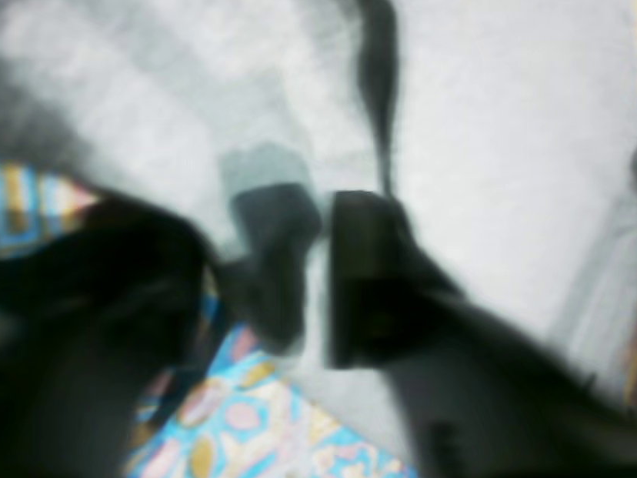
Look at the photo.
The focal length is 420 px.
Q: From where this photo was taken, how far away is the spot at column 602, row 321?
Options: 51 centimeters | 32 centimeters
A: 51 centimeters
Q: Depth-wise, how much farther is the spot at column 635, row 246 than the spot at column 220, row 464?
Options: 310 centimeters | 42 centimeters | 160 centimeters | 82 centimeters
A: 42 centimeters
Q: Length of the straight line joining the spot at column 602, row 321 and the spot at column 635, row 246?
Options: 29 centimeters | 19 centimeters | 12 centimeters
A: 12 centimeters
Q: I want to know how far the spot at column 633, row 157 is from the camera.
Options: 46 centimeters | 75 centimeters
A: 46 centimeters
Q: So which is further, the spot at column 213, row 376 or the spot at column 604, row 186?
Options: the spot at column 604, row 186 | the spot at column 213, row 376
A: the spot at column 604, row 186
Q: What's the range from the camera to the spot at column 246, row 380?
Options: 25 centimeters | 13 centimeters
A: 13 centimeters
